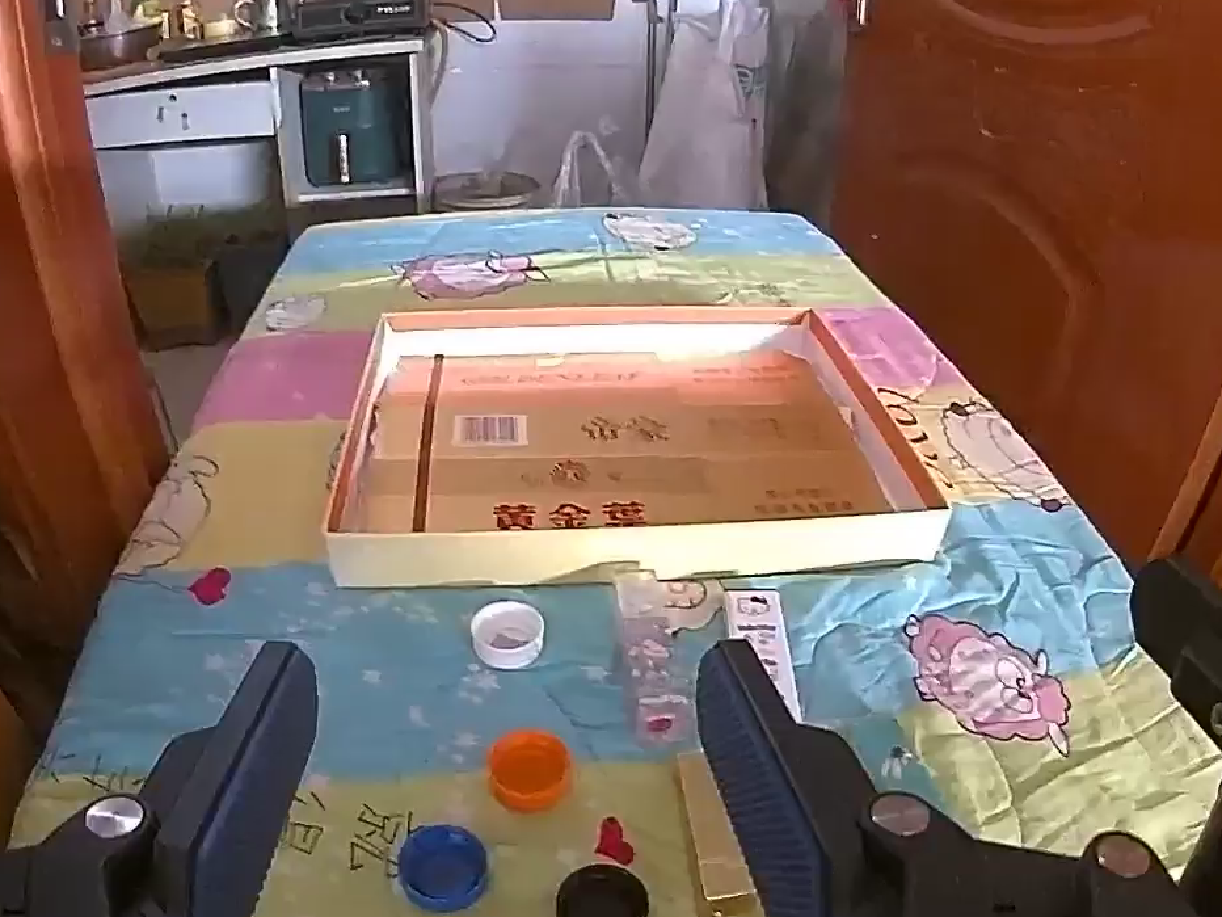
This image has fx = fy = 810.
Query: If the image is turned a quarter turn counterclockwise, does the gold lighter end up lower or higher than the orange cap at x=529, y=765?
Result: Higher
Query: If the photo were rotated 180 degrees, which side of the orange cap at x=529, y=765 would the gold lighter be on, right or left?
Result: Left
